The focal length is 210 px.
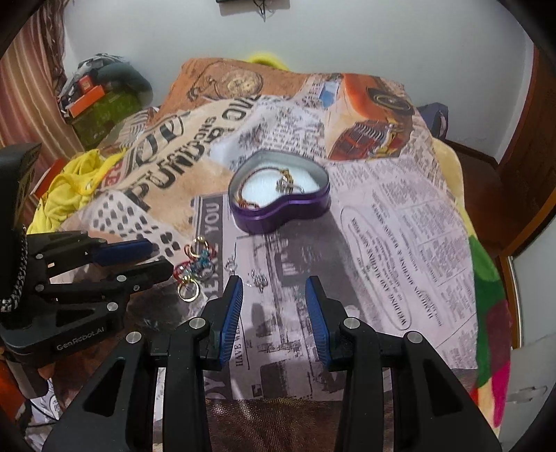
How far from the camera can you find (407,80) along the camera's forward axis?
2.981 feet

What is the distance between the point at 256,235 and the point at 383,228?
0.124m

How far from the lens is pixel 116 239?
0.176 metres

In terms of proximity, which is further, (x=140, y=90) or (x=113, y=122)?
(x=140, y=90)

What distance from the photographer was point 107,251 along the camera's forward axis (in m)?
0.136

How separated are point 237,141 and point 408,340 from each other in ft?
0.924

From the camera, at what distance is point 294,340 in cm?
13.6

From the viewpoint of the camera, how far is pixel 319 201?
0.647 feet

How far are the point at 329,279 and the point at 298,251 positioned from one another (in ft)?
0.120

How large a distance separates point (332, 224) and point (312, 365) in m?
0.129

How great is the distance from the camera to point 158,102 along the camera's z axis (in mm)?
1317

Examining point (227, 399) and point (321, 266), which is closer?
point (227, 399)

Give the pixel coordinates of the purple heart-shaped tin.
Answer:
(278, 212)

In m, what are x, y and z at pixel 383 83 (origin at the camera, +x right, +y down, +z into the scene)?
(0.354, -0.461, 0.488)

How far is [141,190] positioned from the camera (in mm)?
211

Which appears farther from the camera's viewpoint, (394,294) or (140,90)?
(140,90)

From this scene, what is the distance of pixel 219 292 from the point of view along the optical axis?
16.7 centimetres

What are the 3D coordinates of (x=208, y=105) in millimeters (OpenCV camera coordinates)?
(-115, -229, 335)
